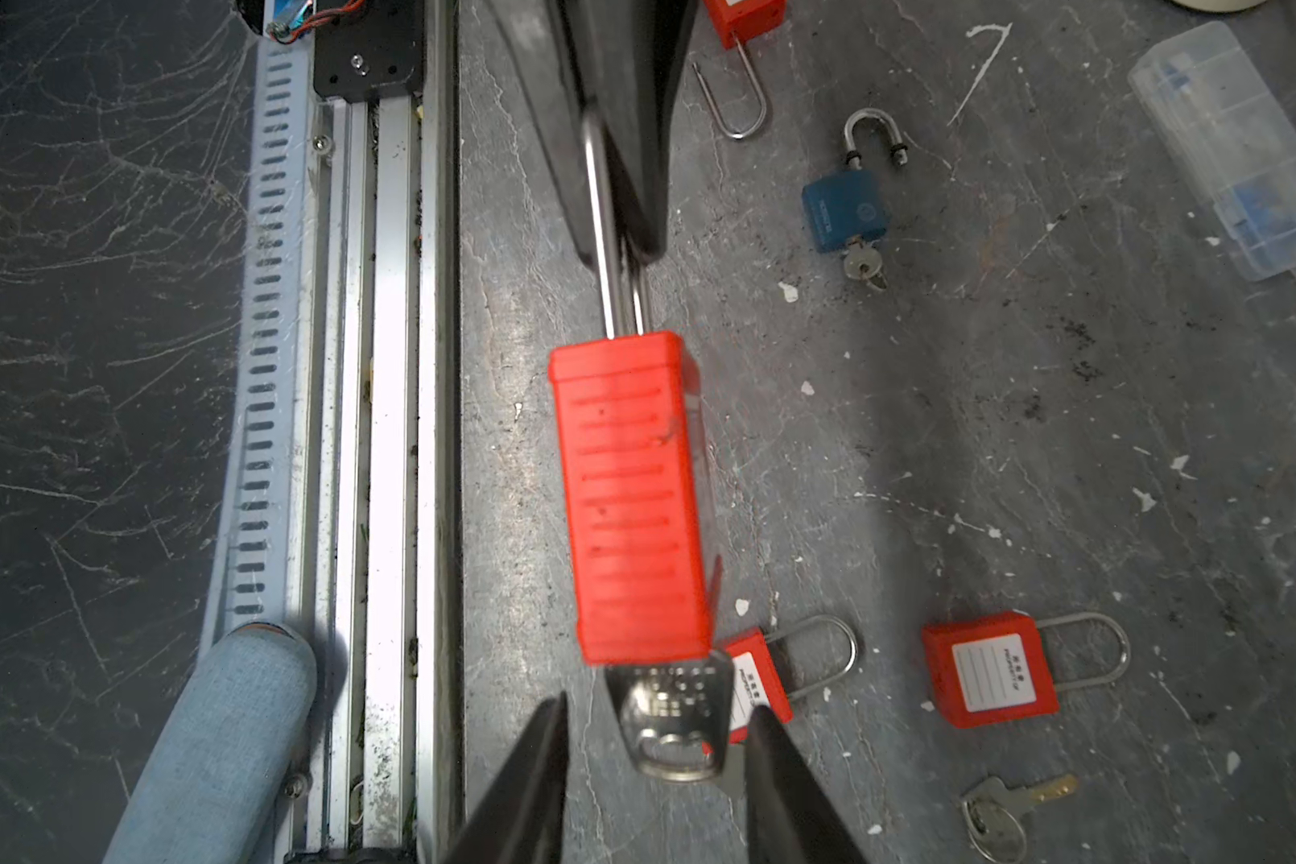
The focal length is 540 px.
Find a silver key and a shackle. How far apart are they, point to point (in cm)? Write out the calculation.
Silver key: pixel (674, 721), depth ~ 8.6 cm
Shackle: pixel (609, 270), depth ~ 9.0 cm
Gap in the image plane ~ 6.9 cm
Depth gap = 9.0 - 8.6 = 0.4 cm
Straight-line distance = sqrt(gap in the image plane**2 + depth gap**2) = sqrt(6.9**2 + 0.4**2) = 6.9 cm
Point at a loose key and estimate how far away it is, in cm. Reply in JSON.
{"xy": [1004, 809], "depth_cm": 25.1}
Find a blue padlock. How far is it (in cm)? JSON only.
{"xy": [844, 207], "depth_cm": 29.2}
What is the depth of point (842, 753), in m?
0.264
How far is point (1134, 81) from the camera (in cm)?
29.6
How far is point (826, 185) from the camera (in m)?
0.295
